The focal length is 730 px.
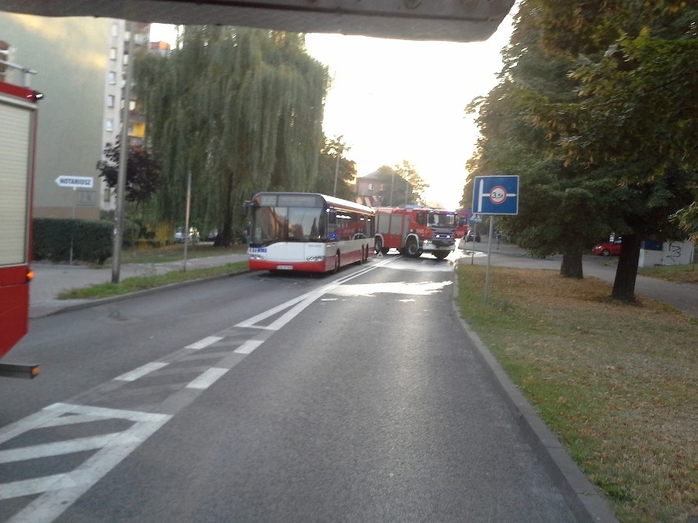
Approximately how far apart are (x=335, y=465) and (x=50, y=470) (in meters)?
2.01

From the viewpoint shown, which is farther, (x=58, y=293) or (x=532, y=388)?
(x=58, y=293)

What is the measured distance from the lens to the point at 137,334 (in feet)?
37.5

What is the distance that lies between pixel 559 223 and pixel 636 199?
1.94m

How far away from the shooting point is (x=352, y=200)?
69938mm

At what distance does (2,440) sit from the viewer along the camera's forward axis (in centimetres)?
563

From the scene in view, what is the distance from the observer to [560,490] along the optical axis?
5.17 meters

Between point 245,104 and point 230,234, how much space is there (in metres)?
9.19

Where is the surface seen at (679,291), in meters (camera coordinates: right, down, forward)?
(12.45, 1.14, 27.52)

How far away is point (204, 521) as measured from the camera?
4.34 meters

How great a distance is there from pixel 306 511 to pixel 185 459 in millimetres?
1323

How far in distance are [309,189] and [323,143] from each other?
7.13 feet

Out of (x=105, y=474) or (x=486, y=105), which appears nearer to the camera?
(x=105, y=474)

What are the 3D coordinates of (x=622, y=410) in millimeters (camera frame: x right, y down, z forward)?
(2724, 1487, 7285)

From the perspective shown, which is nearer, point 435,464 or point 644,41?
point 435,464

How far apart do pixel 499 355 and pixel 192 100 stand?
23.9m

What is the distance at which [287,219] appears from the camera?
2372 cm

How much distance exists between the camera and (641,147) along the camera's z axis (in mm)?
9742

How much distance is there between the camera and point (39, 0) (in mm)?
7246

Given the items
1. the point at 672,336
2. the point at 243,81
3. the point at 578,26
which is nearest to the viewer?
the point at 578,26

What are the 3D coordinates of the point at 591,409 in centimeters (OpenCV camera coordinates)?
(240, 147, 723)

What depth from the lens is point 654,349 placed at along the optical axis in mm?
11898

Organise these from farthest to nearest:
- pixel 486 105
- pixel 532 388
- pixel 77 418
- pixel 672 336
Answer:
pixel 486 105 > pixel 672 336 > pixel 532 388 > pixel 77 418
